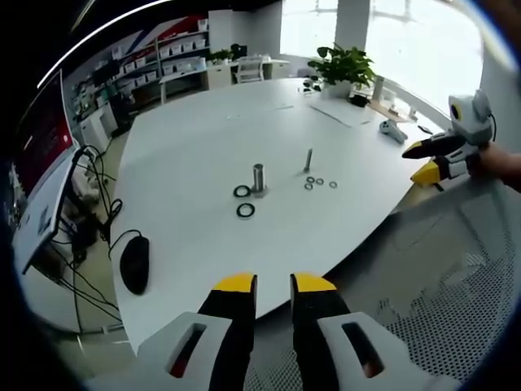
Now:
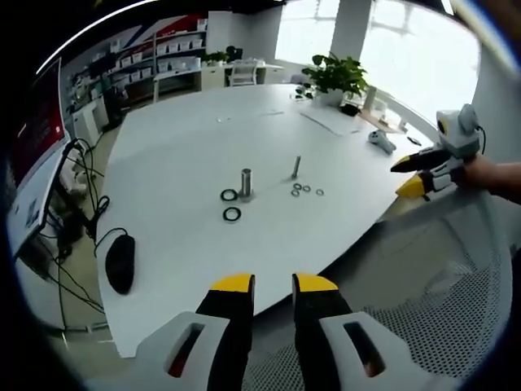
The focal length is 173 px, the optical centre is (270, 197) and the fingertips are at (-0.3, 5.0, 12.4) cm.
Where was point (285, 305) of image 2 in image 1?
[289, 305]
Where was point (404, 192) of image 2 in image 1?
[419, 179]
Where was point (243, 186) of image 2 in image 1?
[256, 182]
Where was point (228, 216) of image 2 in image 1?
[242, 212]
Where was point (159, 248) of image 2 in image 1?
[172, 247]
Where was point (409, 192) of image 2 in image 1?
[423, 179]
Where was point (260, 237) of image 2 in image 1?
[273, 232]
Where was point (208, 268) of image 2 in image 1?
[222, 266]
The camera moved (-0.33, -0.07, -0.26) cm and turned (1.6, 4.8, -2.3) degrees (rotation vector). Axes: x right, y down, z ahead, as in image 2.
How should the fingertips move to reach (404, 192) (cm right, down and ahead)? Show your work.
In image 1: (419, 179)
Lens distortion: too large to triangulate
Depth ≈ 20.6 cm
Right of the camera ≈ 20.5 cm
Down from the camera ≈ -0.8 cm
From the fingertips = (right, down, depth) - fingertips = (20.5, -0.8, 20.6) - (-0.3, 5.0, 12.4) = (20.8, -5.8, 8.2) cm
Would the fingertips close on that exact spot? no
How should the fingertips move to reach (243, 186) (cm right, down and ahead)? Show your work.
In image 1: (256, 182)
Lens distortion: small
With the camera's turn undone = (256, 182) rotated by (-1.6, -4.8, 2.3) degrees = (242, 186)
Shift in x = 242 - 243 = -1 px, too small to triangulate
Depth ≈ 32.5 cm
Right of the camera = (x - centre x) * depth / focal length = (243 - 270) * 32.5 / 173 = -5.1 cm
Down from the camera = (y - centre y) * depth / focal length = (186 - 197) * 32.5 / 173 = -2.1 cm
From the fingertips = (right, down, depth) - fingertips = (-5.1, -2.1, 32.5) - (-0.3, 5.0, 12.4) = (-4.8, -7.1, 20.1) cm
Would the fingertips close on that exact spot? no
